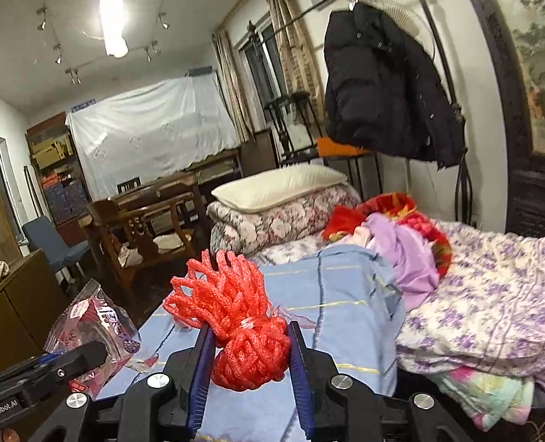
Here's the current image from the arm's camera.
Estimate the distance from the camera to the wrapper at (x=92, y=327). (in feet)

0.5 feet.

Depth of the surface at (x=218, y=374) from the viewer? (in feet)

0.3 feet.

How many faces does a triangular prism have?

A triangular prism has five faces.

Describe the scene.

A cluttered room has beds or cushioned surfaces covered with blue and floral fabric, with a pillow and piled cloths on top. A dark puffy jacket hangs on the right, and wooden furniture and a white sheet are at the back. In the foreground, black gripper fingers are by a bundle of red cord, with a clear and red plastic wrapper to the left.

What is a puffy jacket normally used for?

It is worn to keep the body warm in cold weather.

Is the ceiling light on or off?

The ceiling light is on.

